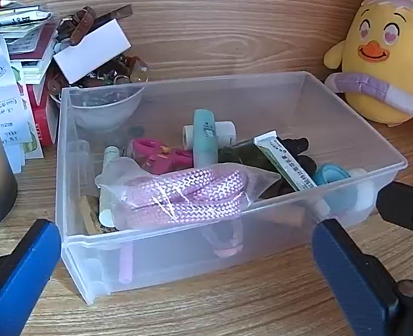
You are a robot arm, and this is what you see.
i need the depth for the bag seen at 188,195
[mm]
147 mm.

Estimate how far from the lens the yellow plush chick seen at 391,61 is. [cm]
32.1 cm.

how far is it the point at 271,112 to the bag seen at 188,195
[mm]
223 mm.

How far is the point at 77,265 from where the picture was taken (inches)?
6.1 in.

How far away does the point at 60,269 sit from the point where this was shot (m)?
0.208 m.

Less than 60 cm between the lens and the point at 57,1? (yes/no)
Yes.

